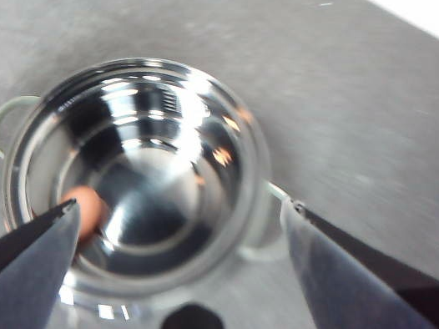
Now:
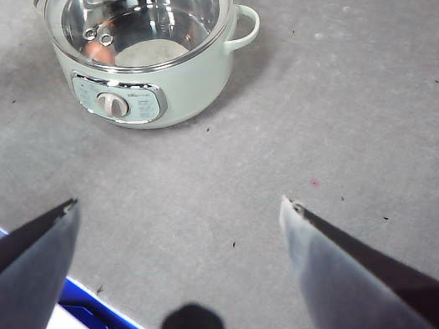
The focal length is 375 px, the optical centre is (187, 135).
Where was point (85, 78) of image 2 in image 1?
hidden
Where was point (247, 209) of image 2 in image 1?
out of view
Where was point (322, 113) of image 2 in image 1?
hidden
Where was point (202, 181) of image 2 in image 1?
out of view
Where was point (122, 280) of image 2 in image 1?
out of view
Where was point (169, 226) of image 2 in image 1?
out of view
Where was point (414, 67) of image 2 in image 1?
out of view
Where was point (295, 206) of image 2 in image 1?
on the gripper
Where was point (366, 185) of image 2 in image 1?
out of view
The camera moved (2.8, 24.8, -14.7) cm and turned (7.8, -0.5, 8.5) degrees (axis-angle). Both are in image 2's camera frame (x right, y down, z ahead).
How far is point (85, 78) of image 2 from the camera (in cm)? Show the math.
Same point in image 1: hidden, so can't triangulate
Estimated depth ≈ 44.0 cm
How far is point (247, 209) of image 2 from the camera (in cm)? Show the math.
Same point in image 1: out of view, so can't triangulate
Estimated depth ≈ 46.6 cm
